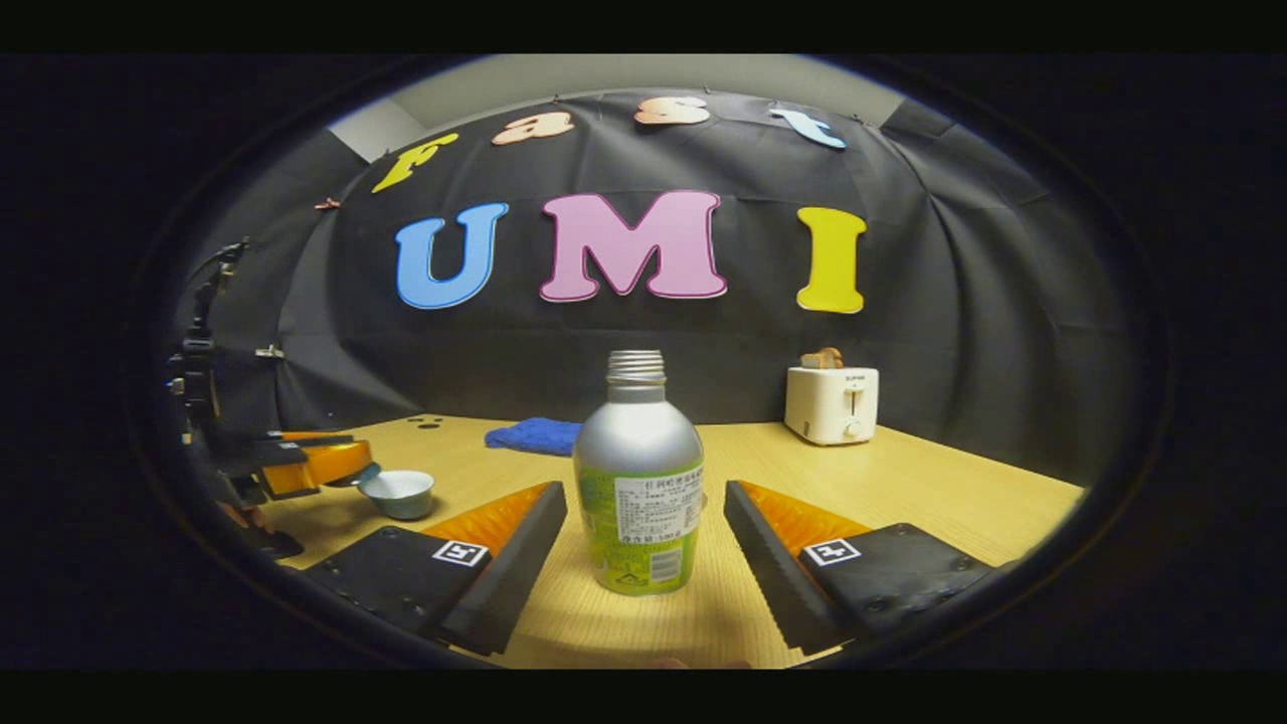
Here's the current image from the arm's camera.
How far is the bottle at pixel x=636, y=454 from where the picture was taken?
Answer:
Approx. 13.8 centimeters
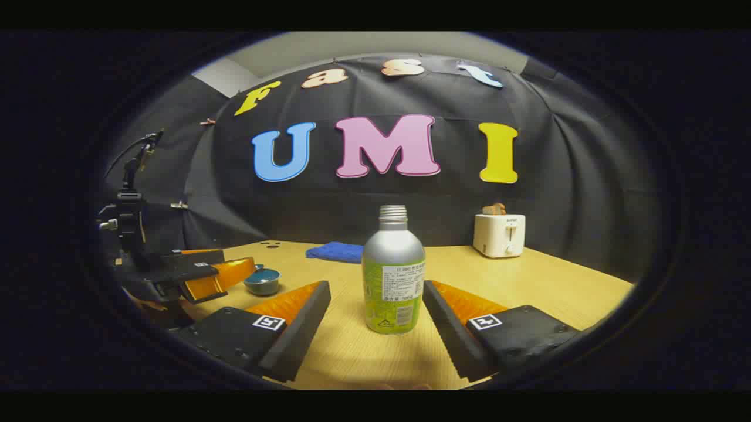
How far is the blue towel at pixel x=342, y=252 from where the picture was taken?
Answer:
Approx. 54.9 centimeters
